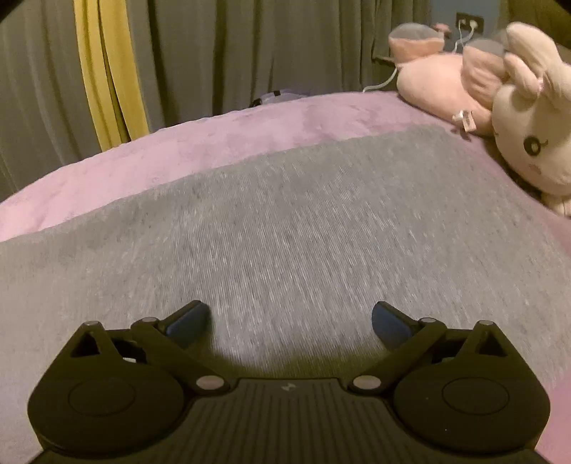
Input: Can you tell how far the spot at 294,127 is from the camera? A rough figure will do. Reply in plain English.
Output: 0.31 metres.
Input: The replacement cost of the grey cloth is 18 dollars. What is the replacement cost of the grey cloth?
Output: 18 dollars.
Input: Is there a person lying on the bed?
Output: No, there is not.
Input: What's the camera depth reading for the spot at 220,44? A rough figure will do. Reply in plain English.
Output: Around 0.81 metres.
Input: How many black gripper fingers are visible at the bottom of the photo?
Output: Two black gripper fingers are visible.
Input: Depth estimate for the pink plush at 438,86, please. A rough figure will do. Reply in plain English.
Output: The depth is 0.32 metres.
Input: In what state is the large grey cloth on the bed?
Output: The grey cloth is spread out flat.
